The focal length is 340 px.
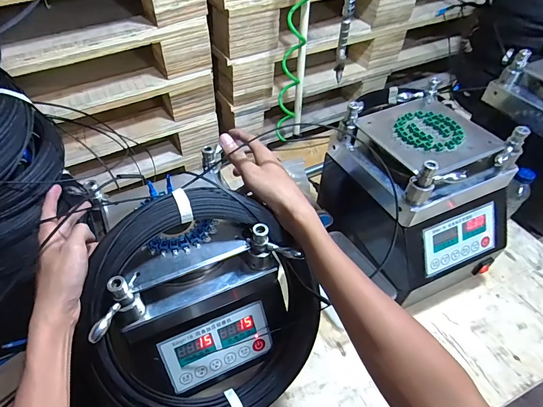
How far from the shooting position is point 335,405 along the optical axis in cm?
55.2

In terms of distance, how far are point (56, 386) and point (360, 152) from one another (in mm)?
544

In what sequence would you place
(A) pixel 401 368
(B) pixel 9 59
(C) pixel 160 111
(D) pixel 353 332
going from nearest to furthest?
(A) pixel 401 368 → (D) pixel 353 332 → (B) pixel 9 59 → (C) pixel 160 111

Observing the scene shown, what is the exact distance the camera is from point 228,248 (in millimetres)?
427

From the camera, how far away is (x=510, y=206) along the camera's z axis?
2.525 feet

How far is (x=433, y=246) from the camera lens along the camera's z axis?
59.7 cm

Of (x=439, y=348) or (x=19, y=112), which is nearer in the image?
(x=439, y=348)

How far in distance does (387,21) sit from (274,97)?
1.268 feet

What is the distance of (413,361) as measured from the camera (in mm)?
343

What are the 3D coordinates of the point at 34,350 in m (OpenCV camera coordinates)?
(-0.223, 0.138, 0.292)

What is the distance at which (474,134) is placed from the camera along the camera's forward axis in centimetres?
60.3

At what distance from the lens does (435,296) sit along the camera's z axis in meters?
0.697

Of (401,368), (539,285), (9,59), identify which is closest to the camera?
(401,368)

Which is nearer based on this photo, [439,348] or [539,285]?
[439,348]

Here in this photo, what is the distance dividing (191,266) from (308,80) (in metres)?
0.868

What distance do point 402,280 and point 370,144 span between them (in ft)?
0.792

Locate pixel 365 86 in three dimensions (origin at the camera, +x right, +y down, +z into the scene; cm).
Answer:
(29.5, -37.2, 119.1)

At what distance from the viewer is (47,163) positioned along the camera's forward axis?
1.855 ft

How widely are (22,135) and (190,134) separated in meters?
0.505

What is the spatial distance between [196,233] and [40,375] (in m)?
0.225

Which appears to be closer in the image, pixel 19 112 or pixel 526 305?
pixel 19 112

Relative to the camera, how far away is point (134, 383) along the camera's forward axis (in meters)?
0.391

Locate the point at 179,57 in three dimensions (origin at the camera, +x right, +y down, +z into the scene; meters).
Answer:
(-0.224, -0.345, 0.833)
